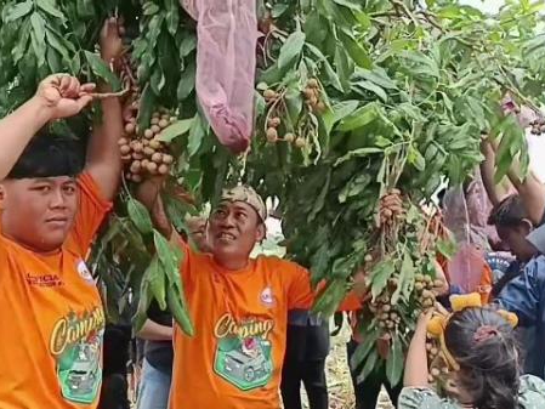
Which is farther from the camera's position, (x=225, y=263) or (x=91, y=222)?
(x=225, y=263)

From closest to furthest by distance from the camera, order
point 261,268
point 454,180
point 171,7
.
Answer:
point 171,7 → point 454,180 → point 261,268

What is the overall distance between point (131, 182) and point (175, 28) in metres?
0.29

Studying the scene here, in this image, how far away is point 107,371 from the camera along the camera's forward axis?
3.12m

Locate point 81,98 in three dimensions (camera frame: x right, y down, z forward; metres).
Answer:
(-0.28, -0.15, 1.42)

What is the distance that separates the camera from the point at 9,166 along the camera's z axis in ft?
4.35

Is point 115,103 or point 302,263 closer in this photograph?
point 115,103

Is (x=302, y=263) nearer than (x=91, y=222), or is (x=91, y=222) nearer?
(x=91, y=222)

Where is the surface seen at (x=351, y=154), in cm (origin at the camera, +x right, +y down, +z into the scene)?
(14, -9, 174)

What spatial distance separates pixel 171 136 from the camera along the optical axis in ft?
4.63

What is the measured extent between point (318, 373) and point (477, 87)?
5.05 ft

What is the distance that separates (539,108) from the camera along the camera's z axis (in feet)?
6.48

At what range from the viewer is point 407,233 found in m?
1.79

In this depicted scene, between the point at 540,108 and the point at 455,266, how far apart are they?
1.28 ft

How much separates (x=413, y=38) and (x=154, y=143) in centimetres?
65

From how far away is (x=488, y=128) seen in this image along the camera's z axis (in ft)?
6.20

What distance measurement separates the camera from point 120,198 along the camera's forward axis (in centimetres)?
162

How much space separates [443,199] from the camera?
7.13 ft

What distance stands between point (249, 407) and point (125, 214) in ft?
1.94

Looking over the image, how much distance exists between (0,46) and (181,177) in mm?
342

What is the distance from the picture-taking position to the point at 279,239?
7.14ft

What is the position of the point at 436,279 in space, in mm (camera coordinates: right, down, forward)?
(311, 143, 1848)

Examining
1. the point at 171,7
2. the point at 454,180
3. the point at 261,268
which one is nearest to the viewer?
the point at 171,7
